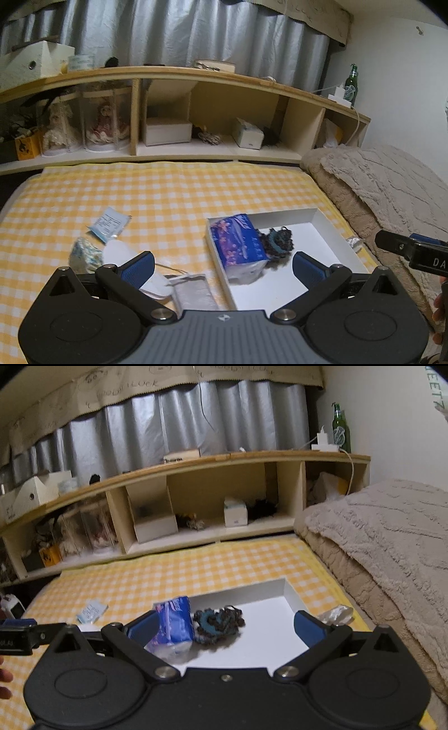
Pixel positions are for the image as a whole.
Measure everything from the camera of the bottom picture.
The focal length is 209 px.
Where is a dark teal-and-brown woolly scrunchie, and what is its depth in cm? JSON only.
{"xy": [220, 622], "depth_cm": 39.4}
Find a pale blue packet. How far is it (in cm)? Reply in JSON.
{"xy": [91, 612], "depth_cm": 48.0}
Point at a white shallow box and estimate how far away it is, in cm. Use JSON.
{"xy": [291, 590], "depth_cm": 45.3}
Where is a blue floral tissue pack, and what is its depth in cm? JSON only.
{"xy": [175, 625], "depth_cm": 38.0}
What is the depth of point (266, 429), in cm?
85.4
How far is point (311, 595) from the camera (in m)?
0.49
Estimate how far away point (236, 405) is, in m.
0.80
